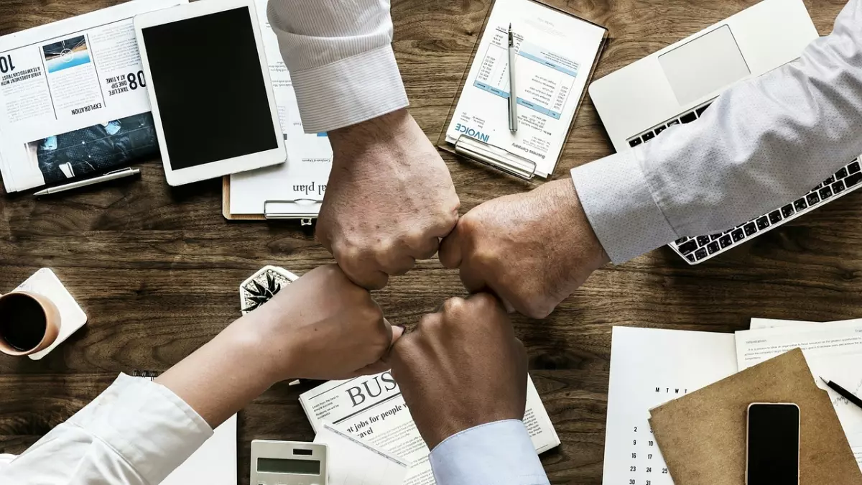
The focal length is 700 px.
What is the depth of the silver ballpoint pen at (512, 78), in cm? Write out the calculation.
Edges: (509, 24), (513, 133)
Actual span across the view ≈ 18.0 cm
Span in the image = sqrt((513 - 509)^2 + (133 - 24)^2) = 109 px
Depth = focal length * actual span / span in the image = 700 * 18.0 / 109 = 115.6 cm
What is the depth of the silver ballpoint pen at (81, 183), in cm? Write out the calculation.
Edges: (35, 195), (140, 169)
Actual span across the view ≈ 18.2 cm
Span in the image = sqrt((140 - 35)^2 + (195 - 169)^2) = 108 px
Depth = focal length * actual span / span in the image = 700 * 18.2 / 108 = 118.0 cm
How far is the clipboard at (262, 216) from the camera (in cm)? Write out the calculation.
Edges: (221, 192), (315, 217)
Actual span across the view ≈ 16.1 cm
Span in the image = sqrt((315 - 221)^2 + (217 - 192)^2) = 97 px
Depth = focal length * actual span / span in the image = 700 * 16.1 / 97 = 116.2 cm
